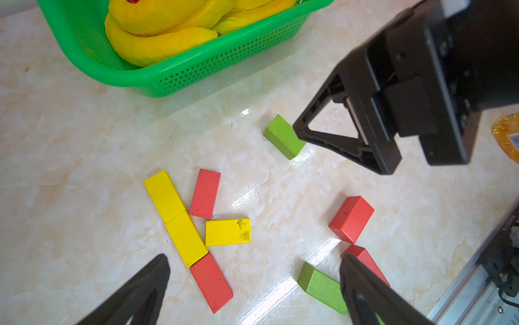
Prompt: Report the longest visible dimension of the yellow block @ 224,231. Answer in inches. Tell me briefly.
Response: Measured along its longest side, the yellow block @ 224,231 is about 2.3 in.

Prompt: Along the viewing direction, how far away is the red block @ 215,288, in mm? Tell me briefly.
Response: The distance between the lens and the red block @ 215,288 is 228 mm.

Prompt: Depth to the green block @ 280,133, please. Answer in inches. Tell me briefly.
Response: The camera is separated from the green block @ 280,133 by 10.7 in.

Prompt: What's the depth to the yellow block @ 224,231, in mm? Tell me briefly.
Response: Measured from the camera, the yellow block @ 224,231 is 243 mm away.

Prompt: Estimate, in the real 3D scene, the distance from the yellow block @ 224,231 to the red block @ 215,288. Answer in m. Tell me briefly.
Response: The distance separating the yellow block @ 224,231 and the red block @ 215,288 is roughly 0.063 m.

